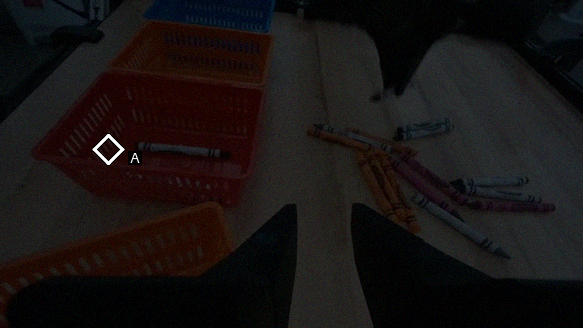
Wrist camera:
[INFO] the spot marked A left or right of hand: left
